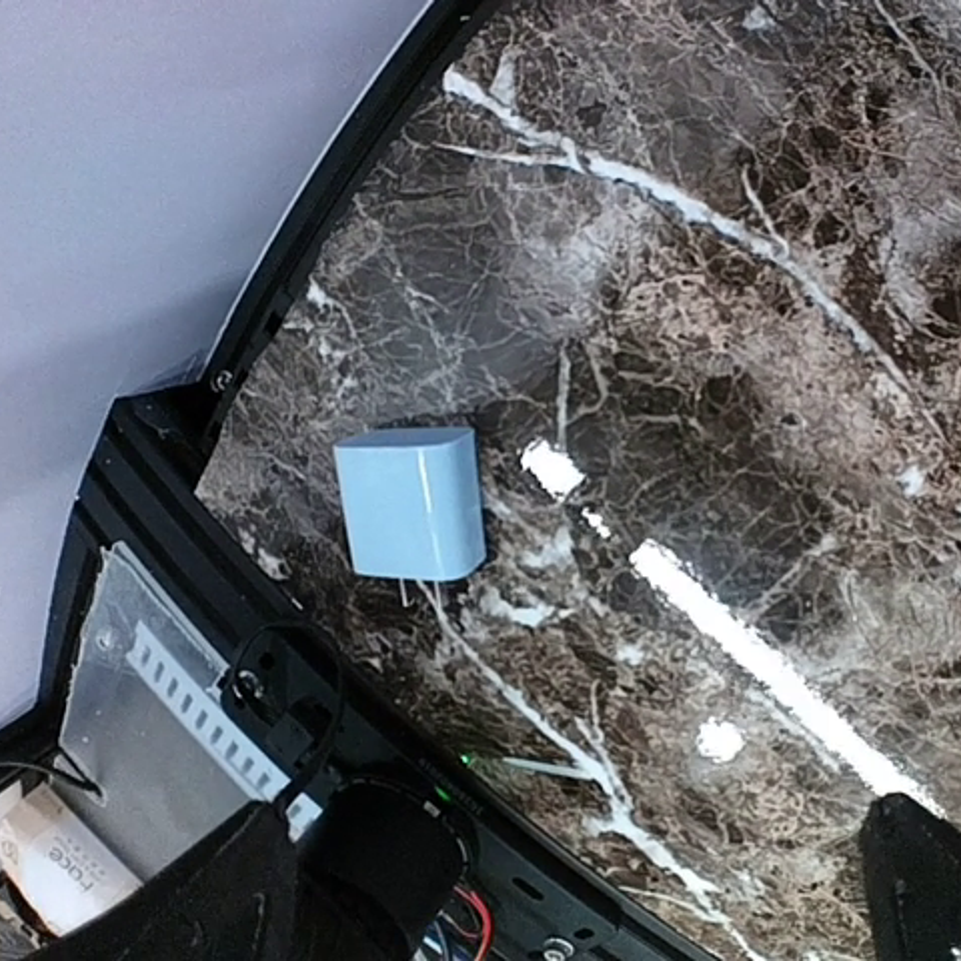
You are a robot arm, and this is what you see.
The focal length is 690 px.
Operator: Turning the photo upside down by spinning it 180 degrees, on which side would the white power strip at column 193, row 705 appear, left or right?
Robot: right
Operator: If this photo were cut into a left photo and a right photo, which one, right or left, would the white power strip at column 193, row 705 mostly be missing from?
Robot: right
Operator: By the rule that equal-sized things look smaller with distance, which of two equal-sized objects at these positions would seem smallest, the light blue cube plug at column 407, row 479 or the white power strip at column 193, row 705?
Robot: the white power strip
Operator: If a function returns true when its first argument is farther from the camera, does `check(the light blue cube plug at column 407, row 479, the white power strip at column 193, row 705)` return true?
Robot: no
